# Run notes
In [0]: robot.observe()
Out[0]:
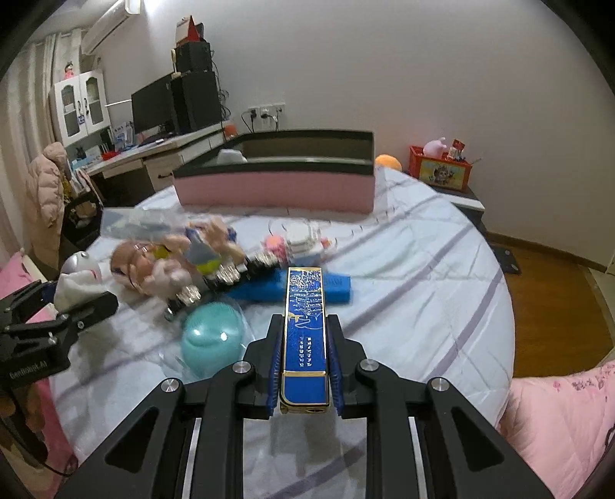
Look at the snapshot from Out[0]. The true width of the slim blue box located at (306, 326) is 2 cm.
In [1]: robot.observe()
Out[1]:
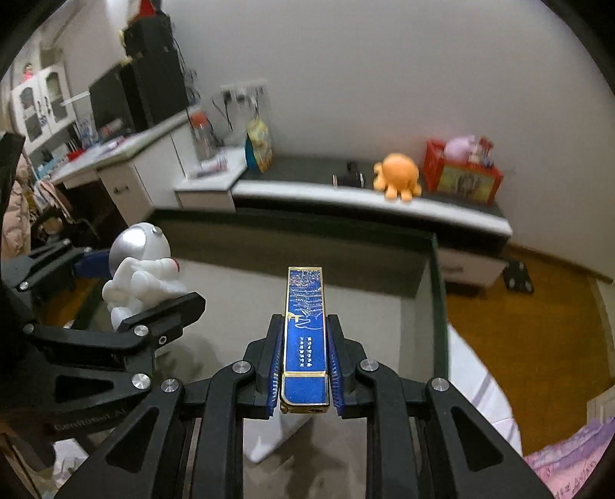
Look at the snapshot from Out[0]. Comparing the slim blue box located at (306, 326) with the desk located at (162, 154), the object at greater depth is the desk.
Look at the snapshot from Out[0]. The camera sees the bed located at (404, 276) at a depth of 17 cm.
